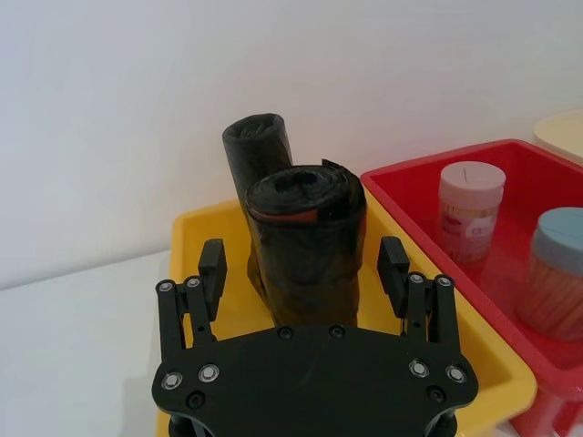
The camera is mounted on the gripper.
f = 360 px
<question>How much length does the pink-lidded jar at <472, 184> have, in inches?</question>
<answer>3.6</answer>
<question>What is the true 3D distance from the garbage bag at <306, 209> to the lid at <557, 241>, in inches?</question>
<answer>7.1</answer>
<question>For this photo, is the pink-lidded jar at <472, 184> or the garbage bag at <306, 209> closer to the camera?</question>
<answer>garbage bag</answer>
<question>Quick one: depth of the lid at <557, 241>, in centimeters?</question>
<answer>22.3</answer>
